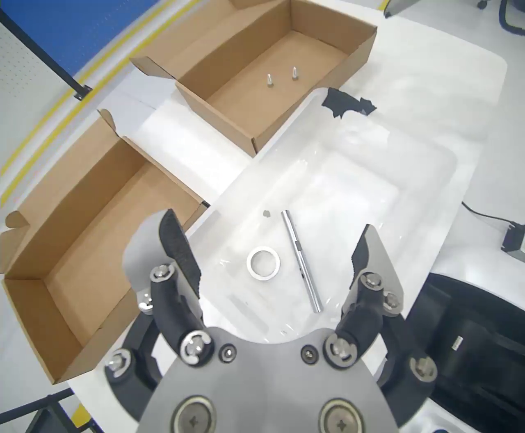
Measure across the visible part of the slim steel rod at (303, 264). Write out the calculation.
Real size ≈ 15.7 cm
Endpoints: (285, 210), (319, 312)
Size in the image = √((319 − 285)² + (312 − 210)²) = 108 px
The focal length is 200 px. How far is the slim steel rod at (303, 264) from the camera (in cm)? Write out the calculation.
Distance from the camera = focal length × real size ÷ size in the image = 200 × 15.7 ÷ 108 = 29.1 cm
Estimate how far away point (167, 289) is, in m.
0.08
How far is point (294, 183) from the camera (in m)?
0.34
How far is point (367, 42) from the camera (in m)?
0.34
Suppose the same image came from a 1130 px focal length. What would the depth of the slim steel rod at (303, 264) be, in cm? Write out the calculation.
Distance from the camera = focal length × real size ÷ size in the image = 1130 × 15.7 ÷ 108 = 164.3 cm
